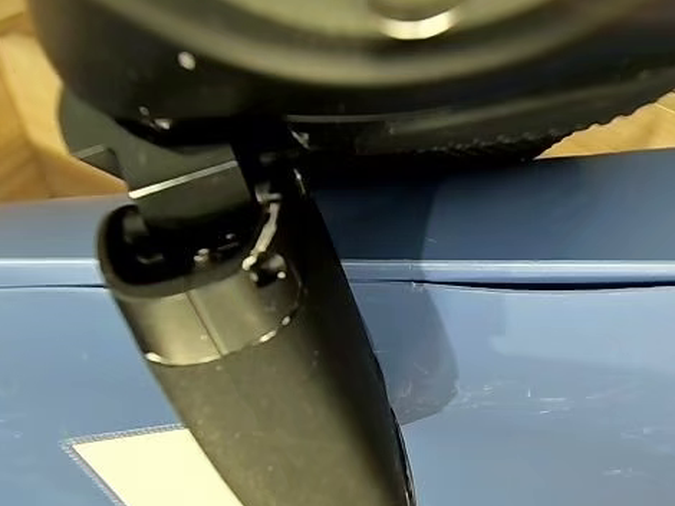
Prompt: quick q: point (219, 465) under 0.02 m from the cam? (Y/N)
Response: N

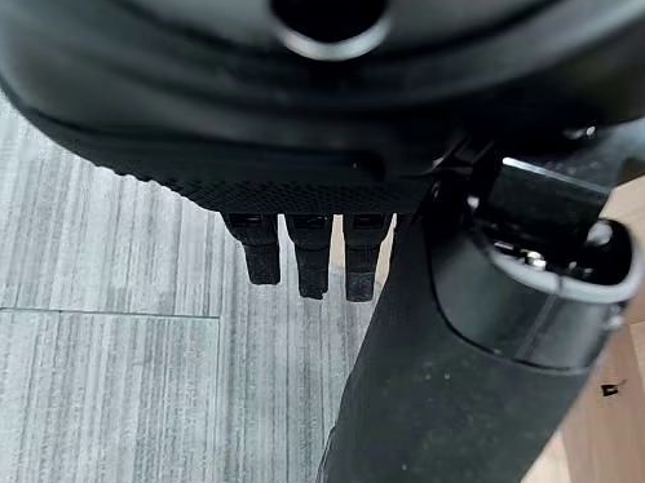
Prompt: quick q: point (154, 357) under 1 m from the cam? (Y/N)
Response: Y

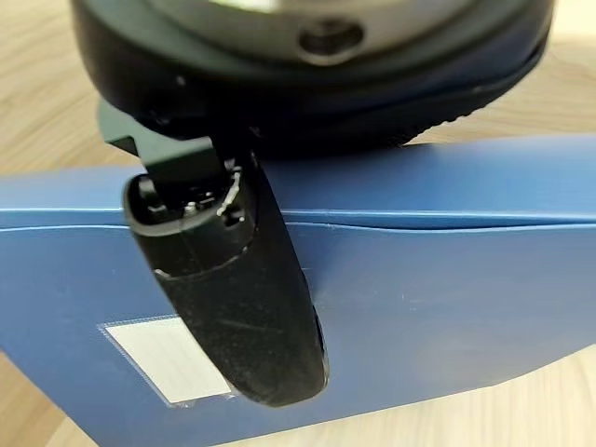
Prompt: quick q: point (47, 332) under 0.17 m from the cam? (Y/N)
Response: Y

